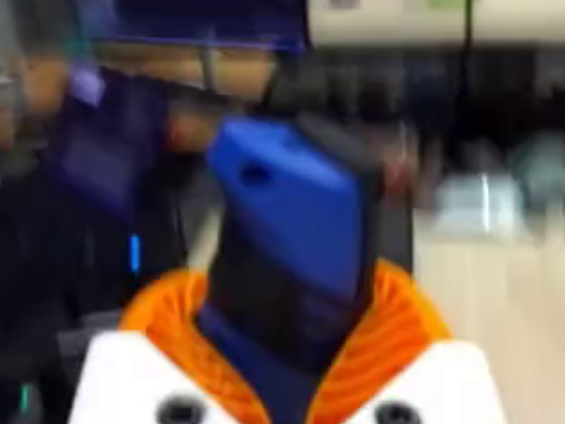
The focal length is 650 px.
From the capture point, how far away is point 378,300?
6.58 inches

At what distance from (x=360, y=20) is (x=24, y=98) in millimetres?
1015

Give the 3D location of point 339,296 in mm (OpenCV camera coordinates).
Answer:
(14, 21, 164)

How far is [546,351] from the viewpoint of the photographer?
71.7 centimetres

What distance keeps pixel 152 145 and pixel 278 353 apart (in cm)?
80.0

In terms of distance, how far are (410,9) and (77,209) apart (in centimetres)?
145.2

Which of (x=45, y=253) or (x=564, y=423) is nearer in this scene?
(x=564, y=423)

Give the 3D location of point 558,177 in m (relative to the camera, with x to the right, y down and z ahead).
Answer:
(0.446, -0.056, 1.067)

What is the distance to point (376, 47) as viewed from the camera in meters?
1.904

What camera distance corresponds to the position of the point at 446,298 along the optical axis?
2.622 feet

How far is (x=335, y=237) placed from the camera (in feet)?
0.533

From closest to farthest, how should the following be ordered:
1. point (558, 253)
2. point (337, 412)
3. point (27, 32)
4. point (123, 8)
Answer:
point (337, 412) < point (558, 253) < point (123, 8) < point (27, 32)

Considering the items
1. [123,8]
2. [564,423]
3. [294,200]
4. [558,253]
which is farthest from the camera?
[123,8]

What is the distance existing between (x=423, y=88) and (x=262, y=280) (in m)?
2.839

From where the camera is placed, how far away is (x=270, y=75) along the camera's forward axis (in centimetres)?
170.7

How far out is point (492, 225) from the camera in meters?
0.934

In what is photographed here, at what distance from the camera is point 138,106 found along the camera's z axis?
38.02 inches

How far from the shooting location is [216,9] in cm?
143.5

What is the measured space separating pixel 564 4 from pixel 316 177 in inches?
80.20

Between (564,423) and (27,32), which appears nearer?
(564,423)

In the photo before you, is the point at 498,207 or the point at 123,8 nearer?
the point at 498,207

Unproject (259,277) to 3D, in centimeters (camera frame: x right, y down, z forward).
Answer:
(-0.6, 1.7, 16.5)

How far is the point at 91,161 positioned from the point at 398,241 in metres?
0.513
